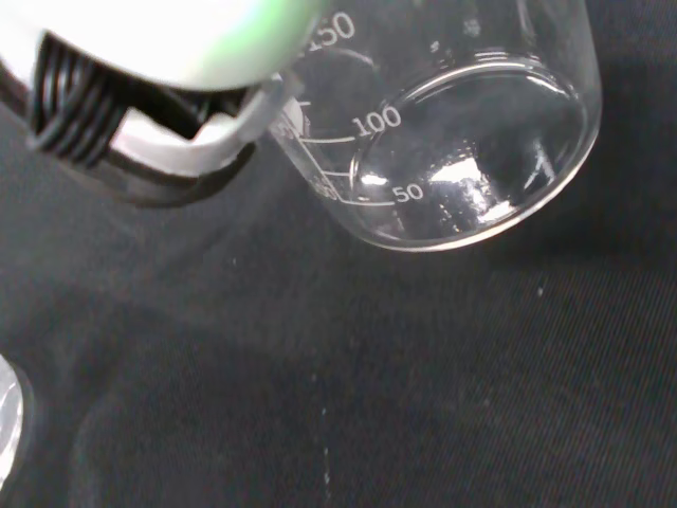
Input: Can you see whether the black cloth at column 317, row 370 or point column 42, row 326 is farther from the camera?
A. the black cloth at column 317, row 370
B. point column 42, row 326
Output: B
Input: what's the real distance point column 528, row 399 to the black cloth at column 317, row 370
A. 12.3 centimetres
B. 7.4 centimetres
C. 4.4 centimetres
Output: C
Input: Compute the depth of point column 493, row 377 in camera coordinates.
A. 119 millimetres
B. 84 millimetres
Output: A
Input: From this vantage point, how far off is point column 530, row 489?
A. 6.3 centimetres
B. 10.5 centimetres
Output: B
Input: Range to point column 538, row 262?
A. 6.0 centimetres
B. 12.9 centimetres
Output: B
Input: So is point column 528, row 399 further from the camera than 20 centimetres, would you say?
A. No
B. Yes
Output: A
